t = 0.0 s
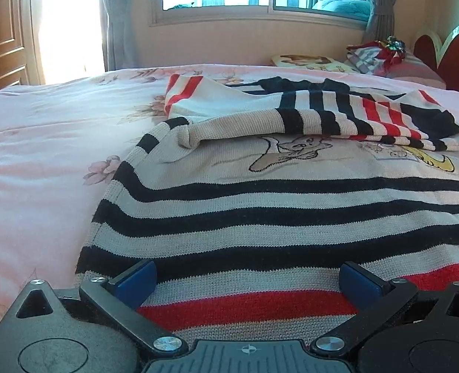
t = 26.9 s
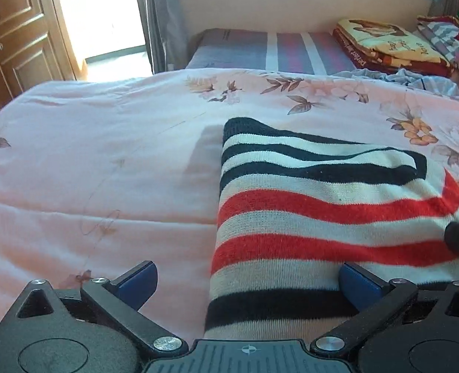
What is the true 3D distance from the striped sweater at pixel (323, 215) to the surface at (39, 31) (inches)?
87.3 in
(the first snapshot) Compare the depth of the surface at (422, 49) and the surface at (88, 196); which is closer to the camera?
the surface at (88, 196)
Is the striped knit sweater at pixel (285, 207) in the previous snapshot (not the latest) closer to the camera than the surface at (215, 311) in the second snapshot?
no
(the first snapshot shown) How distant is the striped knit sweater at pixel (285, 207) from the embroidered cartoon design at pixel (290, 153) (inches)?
3.0 in
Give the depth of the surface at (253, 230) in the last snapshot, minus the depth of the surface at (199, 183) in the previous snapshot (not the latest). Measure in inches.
-2.0 in
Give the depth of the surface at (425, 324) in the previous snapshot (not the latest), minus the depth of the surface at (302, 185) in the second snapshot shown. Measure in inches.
-5.3 in
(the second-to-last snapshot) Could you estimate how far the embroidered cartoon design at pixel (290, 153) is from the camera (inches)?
9.6 in
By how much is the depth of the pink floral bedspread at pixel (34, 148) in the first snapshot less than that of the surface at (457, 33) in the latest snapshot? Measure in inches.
23.8 in
